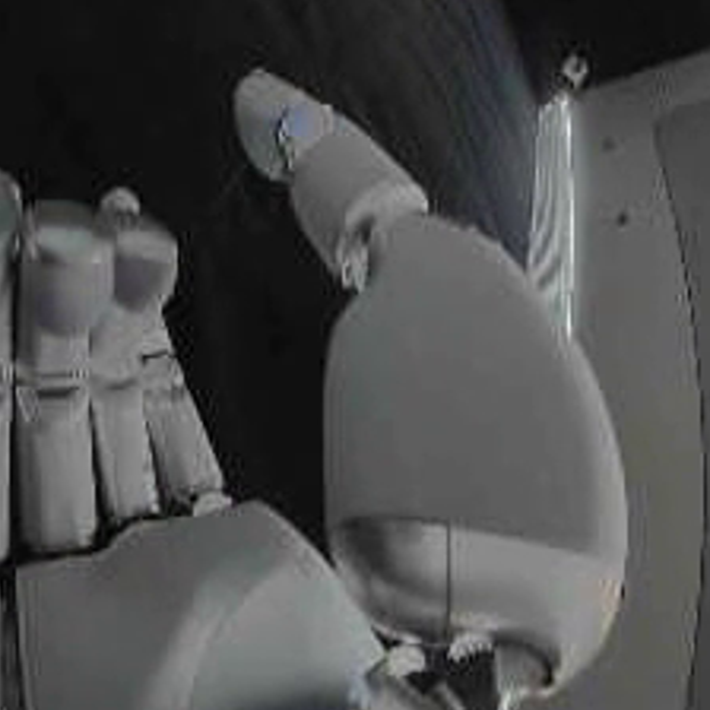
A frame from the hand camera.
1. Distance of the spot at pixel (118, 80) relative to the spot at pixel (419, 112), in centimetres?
104.7 centimetres
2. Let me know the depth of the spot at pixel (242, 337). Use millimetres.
693 millimetres
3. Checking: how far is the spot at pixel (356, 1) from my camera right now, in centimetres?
103.1 centimetres
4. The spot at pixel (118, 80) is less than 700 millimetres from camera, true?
Yes
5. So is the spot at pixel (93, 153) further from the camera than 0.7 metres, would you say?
No
